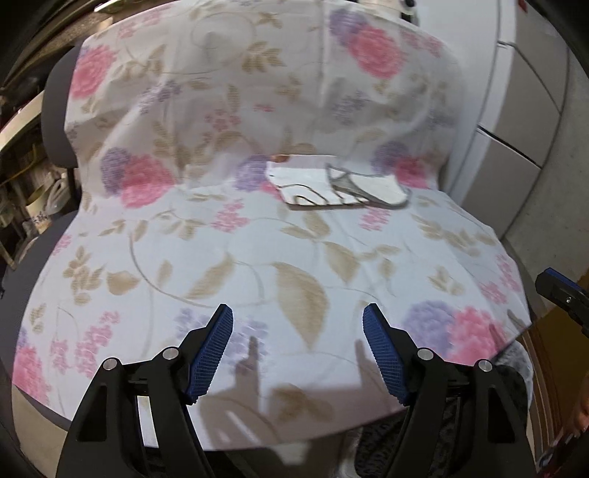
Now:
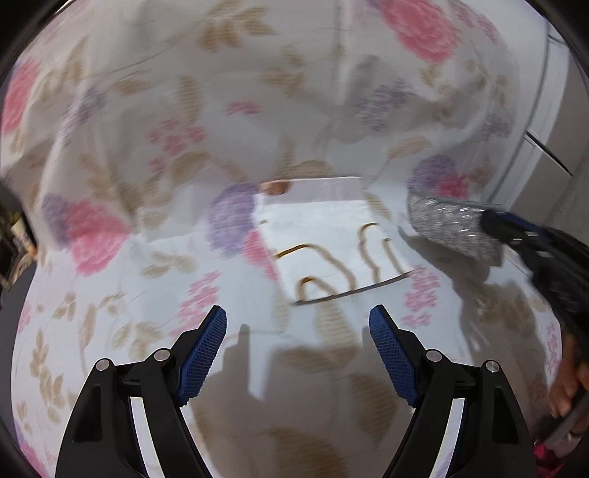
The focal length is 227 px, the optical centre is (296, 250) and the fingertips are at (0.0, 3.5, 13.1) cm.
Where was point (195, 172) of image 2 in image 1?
[231, 144]
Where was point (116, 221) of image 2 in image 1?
[167, 173]
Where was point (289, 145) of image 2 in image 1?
[290, 132]
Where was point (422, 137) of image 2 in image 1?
[378, 129]
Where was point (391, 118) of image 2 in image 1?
[356, 116]
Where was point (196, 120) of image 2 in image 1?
[236, 111]
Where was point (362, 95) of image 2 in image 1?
[335, 101]
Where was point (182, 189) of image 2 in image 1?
[220, 155]
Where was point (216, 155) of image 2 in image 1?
[246, 134]
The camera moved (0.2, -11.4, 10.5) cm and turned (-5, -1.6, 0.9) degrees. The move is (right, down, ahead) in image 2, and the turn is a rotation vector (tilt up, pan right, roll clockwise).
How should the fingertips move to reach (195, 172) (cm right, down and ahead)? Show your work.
Match in image 1: (231, 144)
Lens distortion: too large to triangulate
Estimated depth ~ 19.6 cm
Right of the camera ~ -9.8 cm
Down from the camera ~ -7.6 cm
From the fingertips = (right, down, depth) - fingertips = (-9.8, -7.6, 19.6) - (0.0, 3.5, 13.1) = (-9.8, -11.1, 6.5) cm
Between the fingers? no
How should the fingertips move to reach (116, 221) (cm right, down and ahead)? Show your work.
Match in image 1: (167, 173)
Lens distortion: too large to triangulate
Estimated depth ~ 19.5 cm
Right of the camera ~ -20.3 cm
Down from the camera ~ -3.3 cm
From the fingertips = (right, down, depth) - fingertips = (-20.3, -3.3, 19.5) - (0.0, 3.5, 13.1) = (-20.3, -6.8, 6.4) cm
Between the fingers? no
